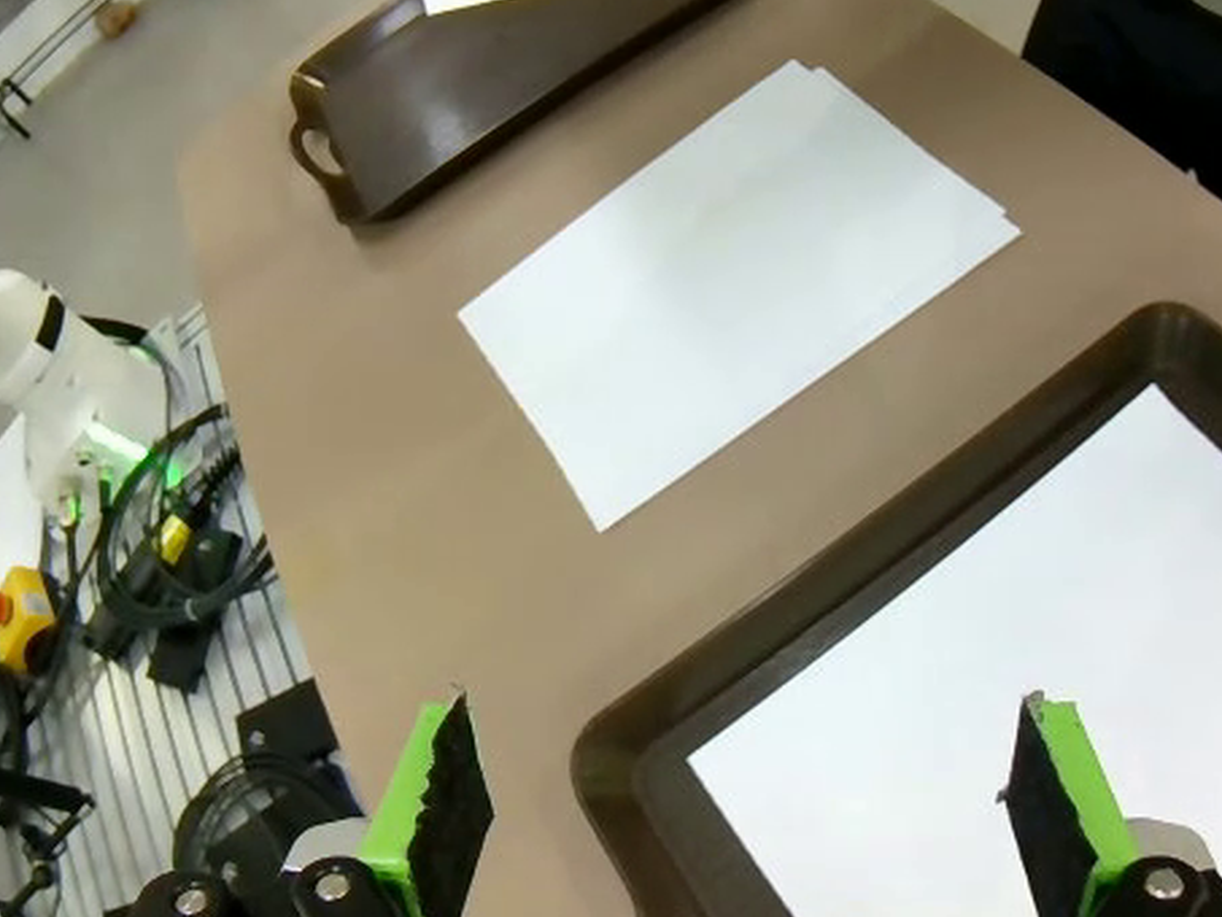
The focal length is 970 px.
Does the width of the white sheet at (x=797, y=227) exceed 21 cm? Yes
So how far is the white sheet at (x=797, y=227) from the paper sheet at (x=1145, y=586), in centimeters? My estimate is 29.9 cm.
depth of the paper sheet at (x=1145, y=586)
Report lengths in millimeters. 426 mm or so.
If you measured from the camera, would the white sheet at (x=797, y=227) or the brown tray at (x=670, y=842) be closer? Looks like the brown tray.
